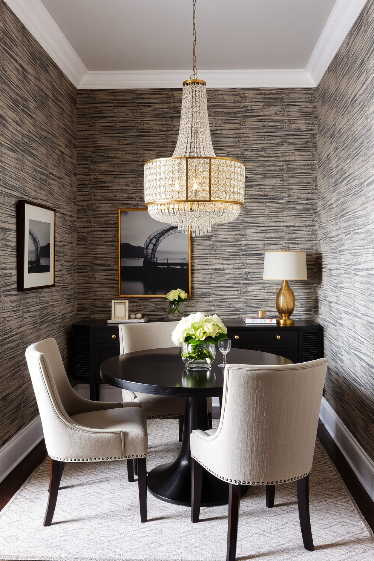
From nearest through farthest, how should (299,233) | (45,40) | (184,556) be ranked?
(184,556) → (45,40) → (299,233)

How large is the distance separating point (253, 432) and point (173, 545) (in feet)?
2.37

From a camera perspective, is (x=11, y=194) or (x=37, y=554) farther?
(x=11, y=194)

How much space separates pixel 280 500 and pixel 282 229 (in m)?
2.50

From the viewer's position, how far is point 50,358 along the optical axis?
2.52 meters

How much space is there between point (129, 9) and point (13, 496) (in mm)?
3205

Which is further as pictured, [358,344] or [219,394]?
[358,344]

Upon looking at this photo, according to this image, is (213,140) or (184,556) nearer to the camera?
(184,556)

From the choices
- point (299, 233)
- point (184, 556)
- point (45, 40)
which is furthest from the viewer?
point (299, 233)

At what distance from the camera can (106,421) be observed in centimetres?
239

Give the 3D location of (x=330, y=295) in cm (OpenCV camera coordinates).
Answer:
(120, 12, 380)

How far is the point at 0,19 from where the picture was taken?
2.72 meters

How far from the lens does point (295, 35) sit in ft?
11.7

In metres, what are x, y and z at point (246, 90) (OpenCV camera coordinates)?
(0.56, -1.79, 4.29)

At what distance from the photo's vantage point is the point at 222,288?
14.2ft

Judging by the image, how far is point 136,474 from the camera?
2.84 meters

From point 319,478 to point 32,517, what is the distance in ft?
5.46

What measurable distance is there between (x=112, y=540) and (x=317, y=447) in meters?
1.73

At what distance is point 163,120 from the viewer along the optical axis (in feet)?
14.2

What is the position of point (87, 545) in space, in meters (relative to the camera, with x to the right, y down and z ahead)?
(-0.46, 1.22, 2.09)

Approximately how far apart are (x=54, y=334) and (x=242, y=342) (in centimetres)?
157

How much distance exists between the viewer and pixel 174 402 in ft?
9.36

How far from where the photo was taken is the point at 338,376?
138 inches
